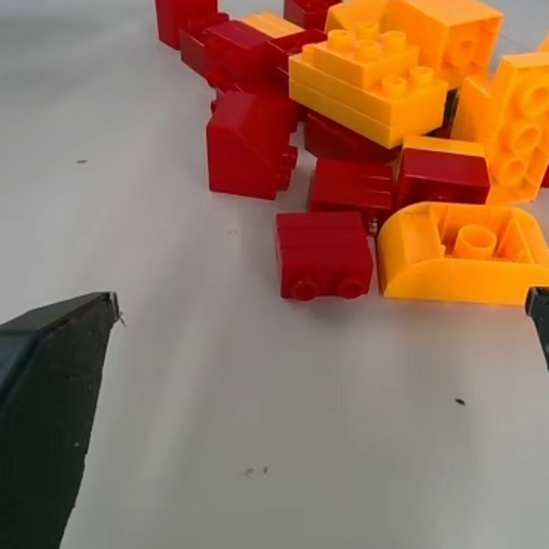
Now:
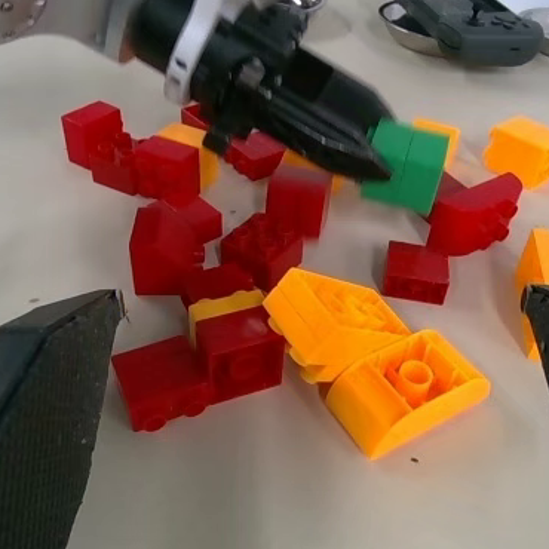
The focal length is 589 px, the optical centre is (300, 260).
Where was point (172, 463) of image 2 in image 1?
[181, 350]
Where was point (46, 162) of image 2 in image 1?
[137, 39]
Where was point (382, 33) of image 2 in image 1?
out of view
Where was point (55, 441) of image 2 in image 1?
on the gripper
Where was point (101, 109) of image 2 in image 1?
out of view
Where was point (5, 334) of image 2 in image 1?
on the gripper
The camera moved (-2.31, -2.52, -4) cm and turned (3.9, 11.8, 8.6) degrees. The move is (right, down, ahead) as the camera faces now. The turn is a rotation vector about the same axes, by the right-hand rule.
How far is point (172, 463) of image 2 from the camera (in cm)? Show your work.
Same point in image 1: (181, 350)
Lens distortion: small
Corrected for the turn = (181, 350) rotated by (-3.9, -11.8, -8.6) degrees = (65, 427)
Disparity in x = 65 - 172 = -107 px
Pixels from centre = 65 - 300 = -235 px
Depth = (focal length * move right - pixels from centre * move ahead) / disparity = (589 * (-2.31) - (-235) * (-4)) / (-107) = (-1360.59 - 940) / (-107) = -2300.59 / (-107) = 21.5 cm
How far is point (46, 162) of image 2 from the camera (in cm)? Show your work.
Same point in image 1: (137, 39)
Lens distortion: small
Corrected for the turn = (137, 39) rotated by (-3.9, -11.8, -8.6) degrees = (-29, 104)
Disparity in x = -29 - 46 = -75 px
Pixels from centre = -29 - 300 = -329 px
Depth = (focal length * move right - pixels from centre * move ahead) / disparity = (589 * (-2.31) - (-329) * (-4)) / (-75) = (-1360.59 - 1316) / (-75) = -2676.59 / (-75) = 35.7 cm
